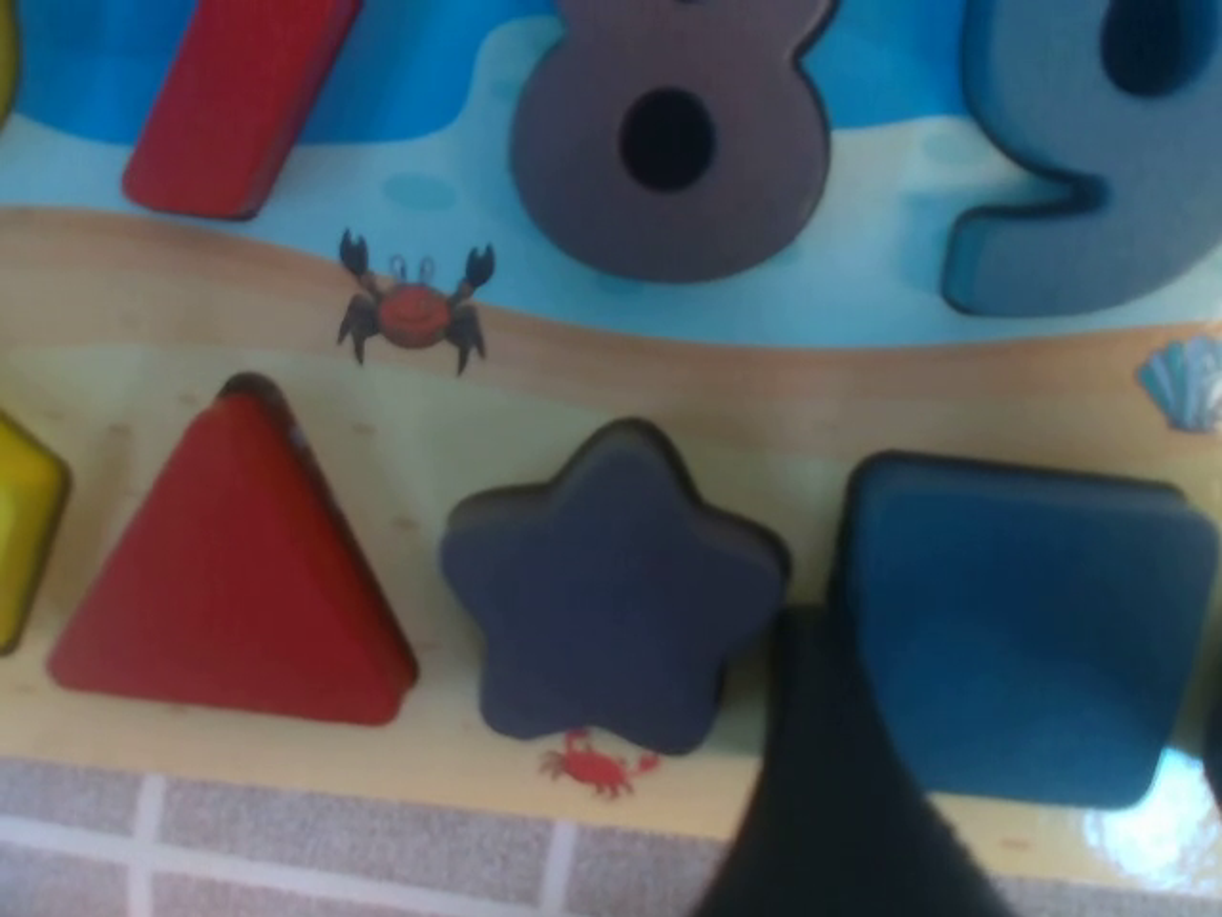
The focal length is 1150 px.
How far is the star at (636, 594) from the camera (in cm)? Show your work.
Actual span ≈ 3.2 cm
Opposite edges: (481, 676), (760, 529)
Apparent span = √((760 - 481)² + (676 - 529)²) = 315 px
Distance from the camera = focal length × actual span / apparent span = 1150 × 3.2 / 315 = 11.7 cm
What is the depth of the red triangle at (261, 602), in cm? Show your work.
Actual span ≈ 3.2 cm
Opposite edges: (132, 524), (406, 690)
Apparent span = √((406 - 132)² + (690 - 524)²) = 320 px
Distance from the camera = focal length × actual span / apparent span = 1150 × 3.2 / 320 = 11.5 cm
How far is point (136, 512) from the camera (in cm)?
11.5
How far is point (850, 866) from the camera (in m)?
0.07
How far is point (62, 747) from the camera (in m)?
0.13
